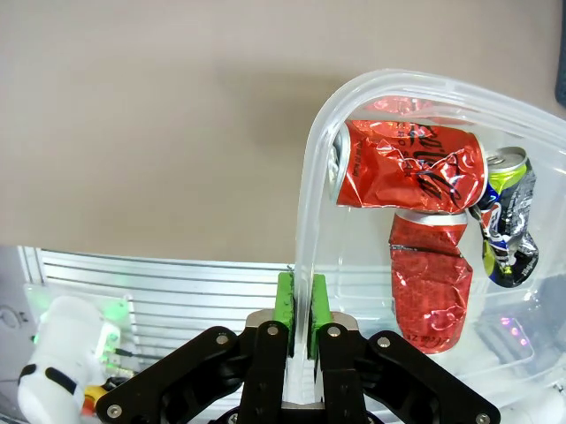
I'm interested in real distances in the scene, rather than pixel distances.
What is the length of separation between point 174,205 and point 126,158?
0.074 metres

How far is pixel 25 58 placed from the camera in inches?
9.05

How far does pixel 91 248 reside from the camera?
32.3cm

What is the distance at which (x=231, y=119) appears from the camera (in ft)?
1.069

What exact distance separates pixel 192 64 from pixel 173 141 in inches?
3.24

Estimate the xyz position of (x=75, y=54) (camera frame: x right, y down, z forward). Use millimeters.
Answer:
(-203, -167, 249)

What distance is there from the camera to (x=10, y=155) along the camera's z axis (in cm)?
25.8

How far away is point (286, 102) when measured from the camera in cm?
33.7

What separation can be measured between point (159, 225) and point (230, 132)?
12.9 cm

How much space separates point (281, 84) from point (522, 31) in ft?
1.128

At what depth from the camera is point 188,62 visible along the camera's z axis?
0.291 meters

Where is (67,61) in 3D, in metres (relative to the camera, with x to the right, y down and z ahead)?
(-0.211, -0.160, 0.249)

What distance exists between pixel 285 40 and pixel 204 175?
0.565ft

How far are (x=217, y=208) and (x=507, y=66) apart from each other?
41.7 centimetres

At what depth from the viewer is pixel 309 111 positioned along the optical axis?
0.347m

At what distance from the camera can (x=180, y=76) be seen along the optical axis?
294 millimetres

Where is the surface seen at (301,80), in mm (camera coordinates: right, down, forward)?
(28, -153, 332)

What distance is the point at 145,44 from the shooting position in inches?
10.64
